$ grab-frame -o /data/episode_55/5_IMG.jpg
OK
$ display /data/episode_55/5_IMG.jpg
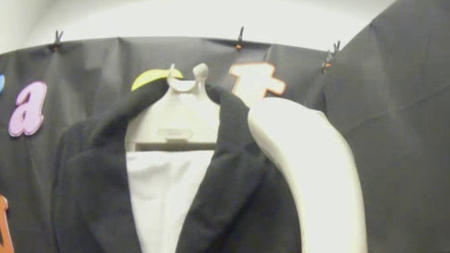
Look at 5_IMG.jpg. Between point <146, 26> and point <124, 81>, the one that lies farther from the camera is point <146, 26>.
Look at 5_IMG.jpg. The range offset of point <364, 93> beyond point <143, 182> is 13 inches.
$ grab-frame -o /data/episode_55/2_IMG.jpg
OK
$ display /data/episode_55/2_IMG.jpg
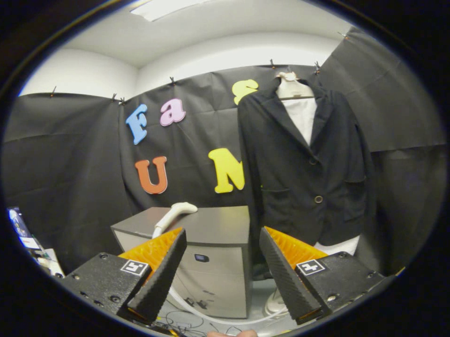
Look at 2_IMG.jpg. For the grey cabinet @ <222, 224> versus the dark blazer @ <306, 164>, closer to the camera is the dark blazer.
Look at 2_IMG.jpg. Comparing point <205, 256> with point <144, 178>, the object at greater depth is point <144, 178>.
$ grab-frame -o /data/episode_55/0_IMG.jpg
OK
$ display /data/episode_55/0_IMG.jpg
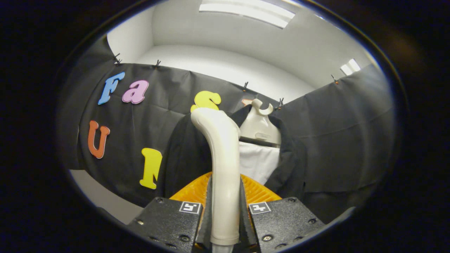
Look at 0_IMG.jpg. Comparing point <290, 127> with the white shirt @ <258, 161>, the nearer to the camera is the white shirt @ <258, 161>.
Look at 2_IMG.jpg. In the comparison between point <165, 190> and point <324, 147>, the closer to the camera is point <324, 147>.
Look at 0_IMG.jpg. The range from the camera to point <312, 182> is 16 inches.
